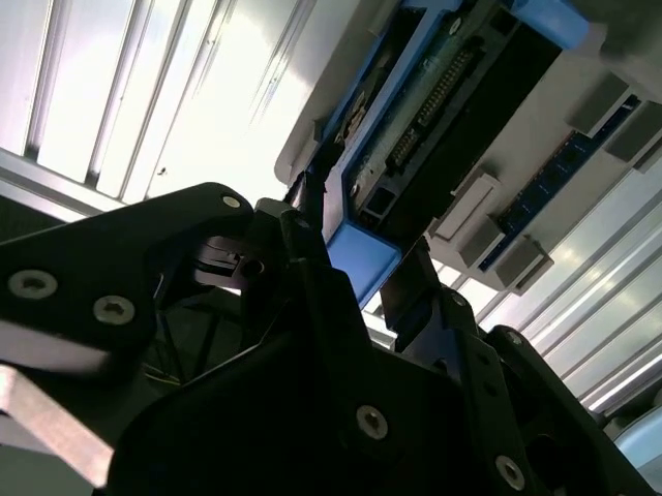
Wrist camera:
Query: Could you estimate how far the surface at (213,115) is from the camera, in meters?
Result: Roughly 0.26 m.
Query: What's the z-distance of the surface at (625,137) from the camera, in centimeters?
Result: Roughly 26 cm.
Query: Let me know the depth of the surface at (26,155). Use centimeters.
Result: Roughly 27 cm.
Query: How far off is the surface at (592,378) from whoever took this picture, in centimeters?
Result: Roughly 39 cm.
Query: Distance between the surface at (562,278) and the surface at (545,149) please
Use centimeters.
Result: Roughly 12 cm.
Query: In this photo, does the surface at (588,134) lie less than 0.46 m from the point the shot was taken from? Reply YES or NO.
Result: YES.
